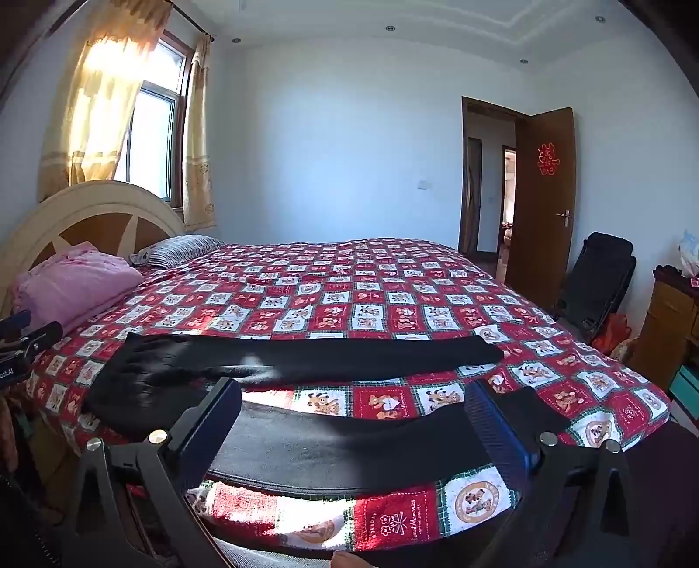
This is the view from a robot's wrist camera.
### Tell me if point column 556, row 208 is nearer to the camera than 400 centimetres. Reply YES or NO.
YES

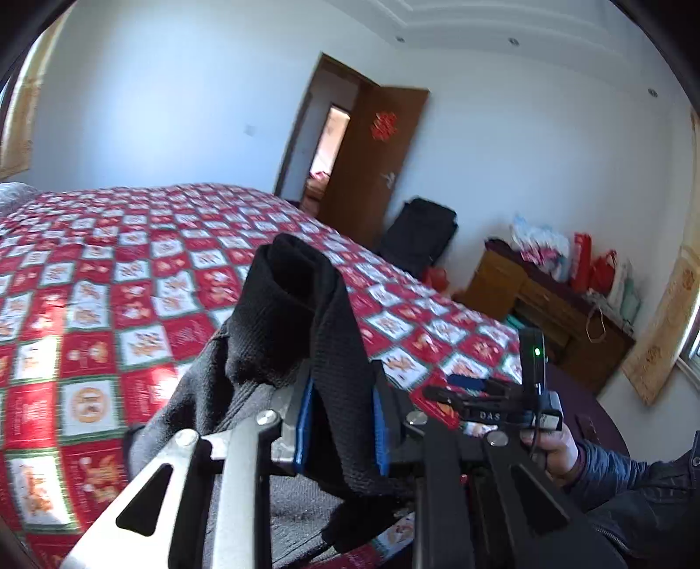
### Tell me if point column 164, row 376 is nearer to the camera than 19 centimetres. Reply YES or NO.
NO

